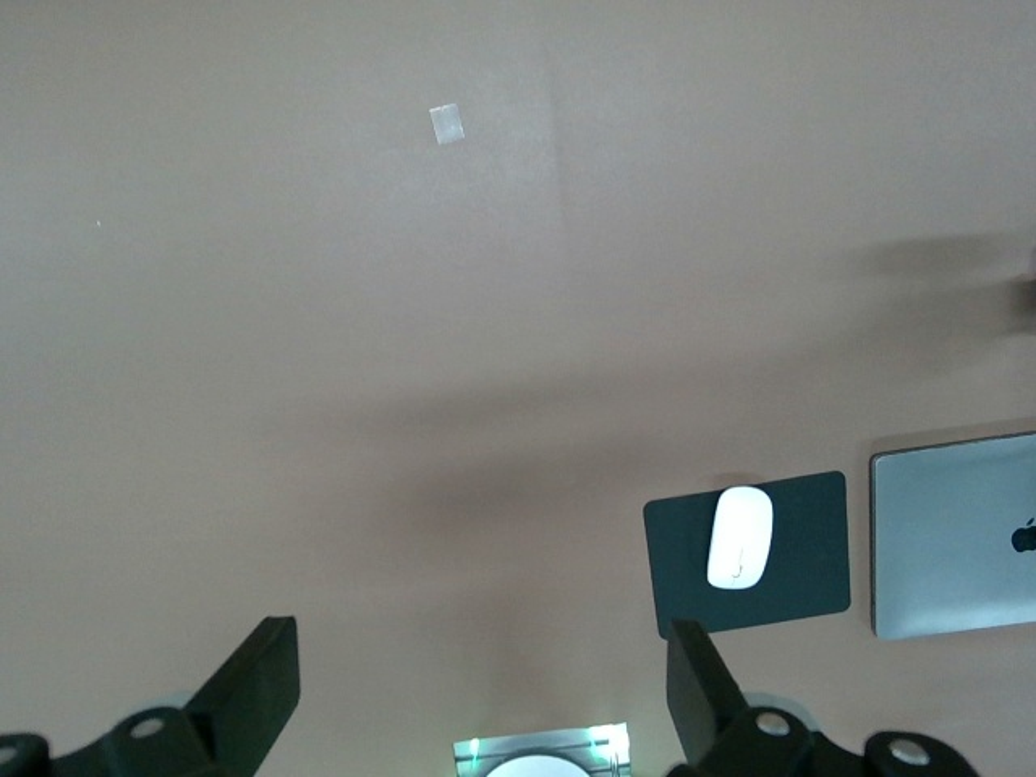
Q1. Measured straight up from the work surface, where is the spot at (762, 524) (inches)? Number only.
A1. 0.7

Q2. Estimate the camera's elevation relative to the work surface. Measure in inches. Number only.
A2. 23.2

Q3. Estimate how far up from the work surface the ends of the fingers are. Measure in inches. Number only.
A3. 17.5

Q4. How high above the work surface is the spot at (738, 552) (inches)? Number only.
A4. 0.7

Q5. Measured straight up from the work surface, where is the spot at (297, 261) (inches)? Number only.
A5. 0.0

